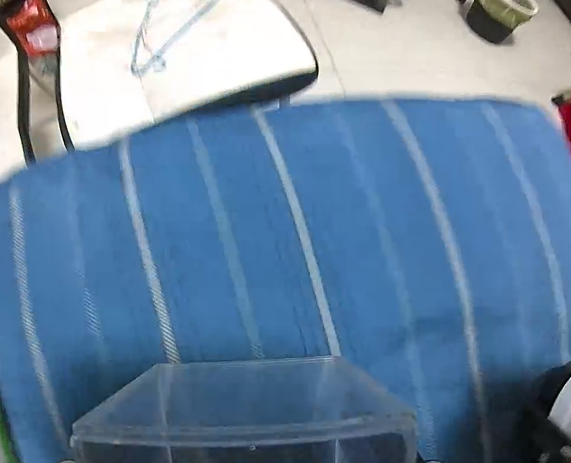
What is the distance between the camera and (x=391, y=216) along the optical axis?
7.35 inches

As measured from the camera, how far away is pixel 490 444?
0.16m

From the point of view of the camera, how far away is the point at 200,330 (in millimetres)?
164

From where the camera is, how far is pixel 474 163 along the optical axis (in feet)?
0.66

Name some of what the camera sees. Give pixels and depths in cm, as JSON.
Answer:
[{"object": "blue white-striped cloth", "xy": [246, 230], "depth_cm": 17.8}]

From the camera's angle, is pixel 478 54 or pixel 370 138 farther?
pixel 478 54

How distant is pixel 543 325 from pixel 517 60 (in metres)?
1.55

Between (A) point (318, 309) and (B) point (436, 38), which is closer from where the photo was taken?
(A) point (318, 309)

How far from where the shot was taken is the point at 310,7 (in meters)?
1.14

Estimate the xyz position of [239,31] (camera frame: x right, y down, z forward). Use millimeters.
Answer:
(-69, -359, 571)

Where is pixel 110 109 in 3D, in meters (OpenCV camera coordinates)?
(-0.270, -0.209, 0.514)

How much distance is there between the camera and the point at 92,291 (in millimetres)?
164

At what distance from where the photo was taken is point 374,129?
19.9 cm

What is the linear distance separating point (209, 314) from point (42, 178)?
128 millimetres

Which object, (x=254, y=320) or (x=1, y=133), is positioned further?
(x=1, y=133)

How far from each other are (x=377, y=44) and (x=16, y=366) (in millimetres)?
1303

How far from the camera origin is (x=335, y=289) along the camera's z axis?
175 mm

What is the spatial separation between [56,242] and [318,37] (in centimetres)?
117.2
